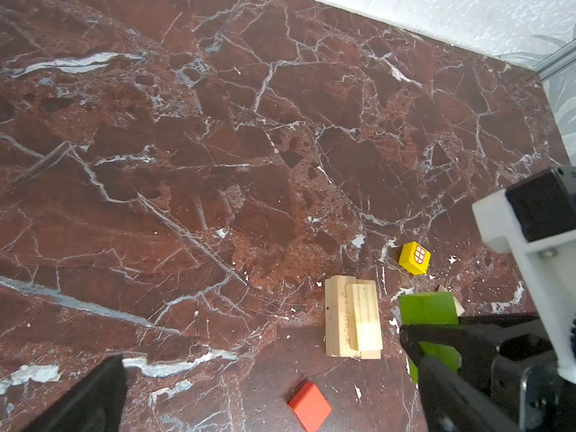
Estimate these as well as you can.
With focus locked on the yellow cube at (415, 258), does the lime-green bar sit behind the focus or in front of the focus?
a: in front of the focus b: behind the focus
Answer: a: in front of the focus
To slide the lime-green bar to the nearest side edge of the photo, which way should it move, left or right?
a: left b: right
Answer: b: right
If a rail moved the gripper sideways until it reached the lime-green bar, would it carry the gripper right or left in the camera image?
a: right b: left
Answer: a: right
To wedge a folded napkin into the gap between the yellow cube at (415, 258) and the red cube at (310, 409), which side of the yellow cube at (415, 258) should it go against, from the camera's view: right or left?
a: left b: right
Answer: a: left
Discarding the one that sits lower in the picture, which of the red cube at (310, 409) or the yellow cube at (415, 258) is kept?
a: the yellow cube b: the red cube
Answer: a: the yellow cube
